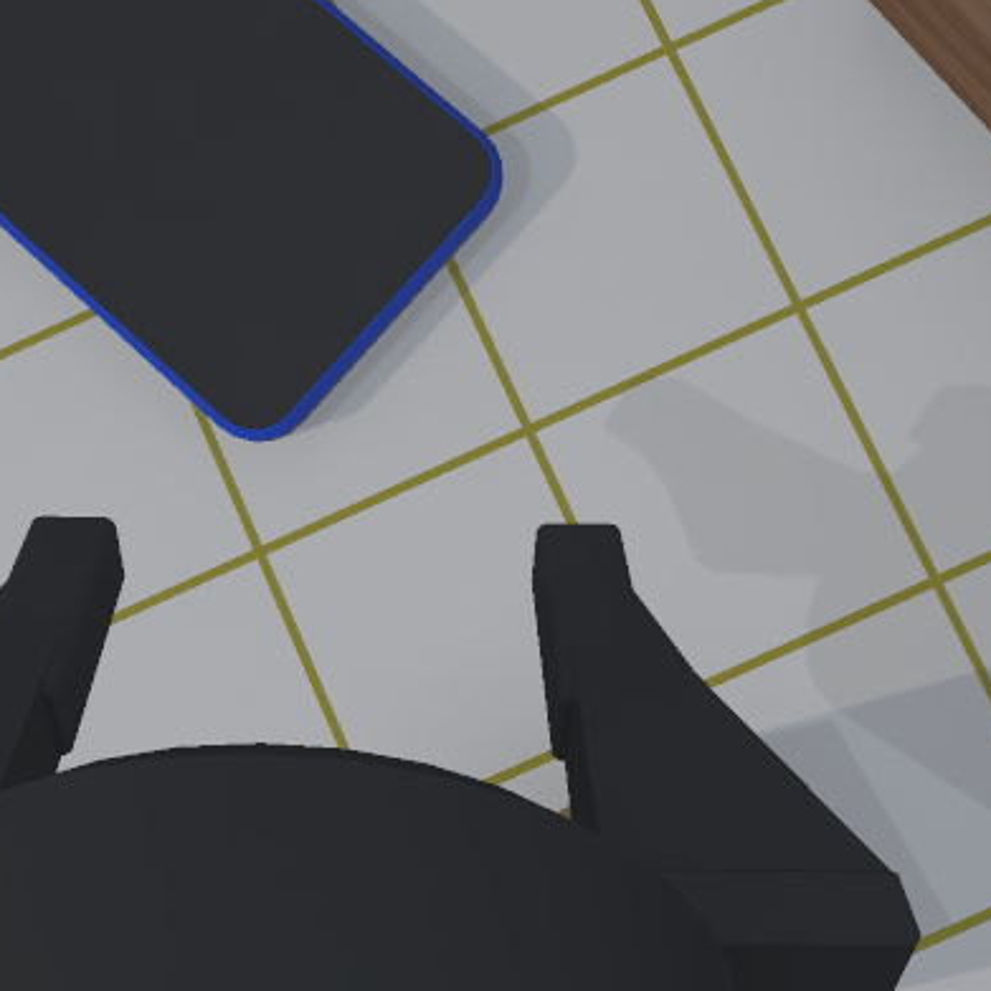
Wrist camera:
[INFO] the phone forward distance from tips along the gripper's axis (cm): 12
[INFO] remaining stroke from fingertips to the point at (923, 893) (cm): 2
[INFO] sideways move to the phone (cm; count right as positive): -5
